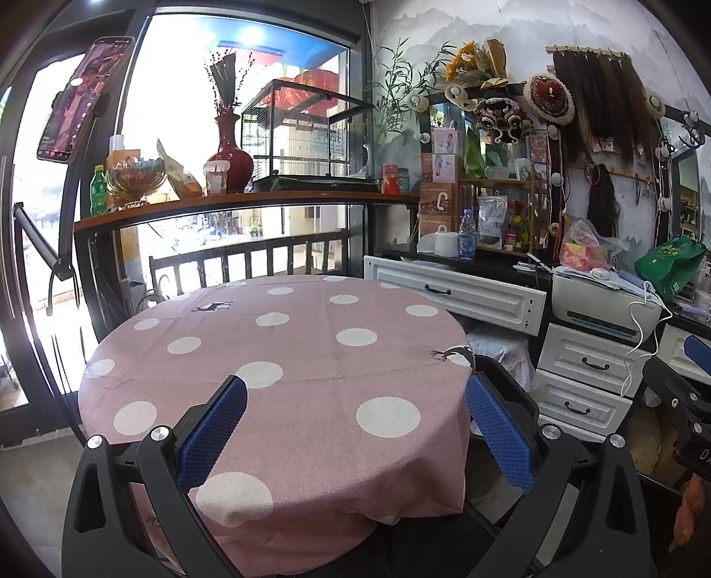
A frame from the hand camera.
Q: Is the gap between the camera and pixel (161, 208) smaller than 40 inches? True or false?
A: true
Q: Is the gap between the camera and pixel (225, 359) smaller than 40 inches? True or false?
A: true
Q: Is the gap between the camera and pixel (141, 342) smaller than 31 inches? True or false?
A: true
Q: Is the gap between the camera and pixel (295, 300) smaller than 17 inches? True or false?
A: false
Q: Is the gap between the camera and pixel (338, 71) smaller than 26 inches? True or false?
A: false
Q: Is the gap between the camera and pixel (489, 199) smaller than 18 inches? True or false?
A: false
